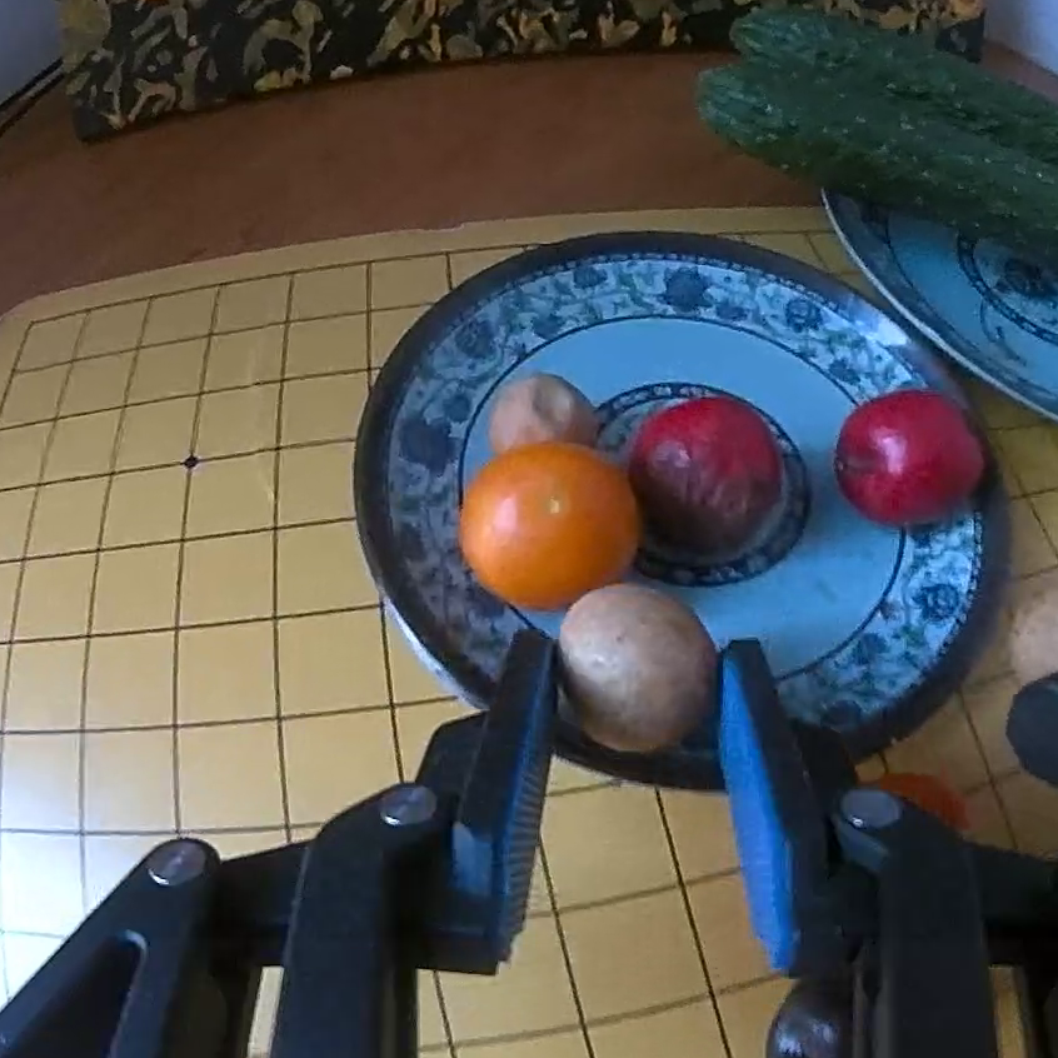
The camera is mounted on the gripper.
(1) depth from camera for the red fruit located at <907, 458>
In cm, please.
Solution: Approximately 15.0 centimeters
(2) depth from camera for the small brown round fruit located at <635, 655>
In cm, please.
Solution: Approximately 10.8 centimeters
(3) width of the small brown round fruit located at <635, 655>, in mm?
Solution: Approximately 23 millimeters
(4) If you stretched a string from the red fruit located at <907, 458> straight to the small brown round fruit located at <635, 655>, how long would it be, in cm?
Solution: Approximately 7.6 centimeters
